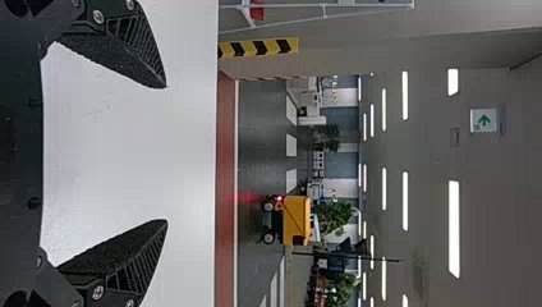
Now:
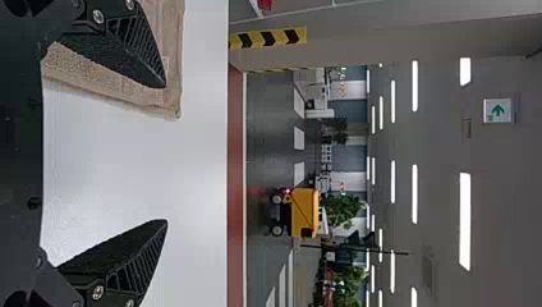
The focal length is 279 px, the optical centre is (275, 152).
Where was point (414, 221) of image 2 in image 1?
[405, 228]
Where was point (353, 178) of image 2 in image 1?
[345, 185]
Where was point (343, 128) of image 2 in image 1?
[335, 135]
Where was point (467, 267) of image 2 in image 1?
[456, 275]
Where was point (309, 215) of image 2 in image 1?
[301, 222]
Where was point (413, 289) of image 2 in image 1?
[404, 296]
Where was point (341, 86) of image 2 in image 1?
[333, 93]
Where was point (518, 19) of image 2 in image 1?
[501, 34]
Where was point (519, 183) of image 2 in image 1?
[505, 191]
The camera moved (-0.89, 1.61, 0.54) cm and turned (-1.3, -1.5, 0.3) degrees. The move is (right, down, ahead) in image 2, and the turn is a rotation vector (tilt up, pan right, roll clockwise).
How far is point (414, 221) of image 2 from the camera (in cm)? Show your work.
Same point in image 1: (405, 228)
Lens distortion: small
Corrected for the turn = (405, 228) rotated by (1.3, 1.5, -0.3) degrees = (414, 221)
Disparity in x = 414 - 414 = 0 px, too small to triangulate
Estimated depth ≈ 609.9 cm
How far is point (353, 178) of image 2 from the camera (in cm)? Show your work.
Same point in image 1: (345, 185)
Lens distortion: small
Corrected for the turn = (345, 185) rotated by (1.3, 1.5, -0.3) degrees = (353, 178)
Disparity in x = 353 - 353 = 0 px, too small to triangulate
Estimated depth ≈ 1104.0 cm
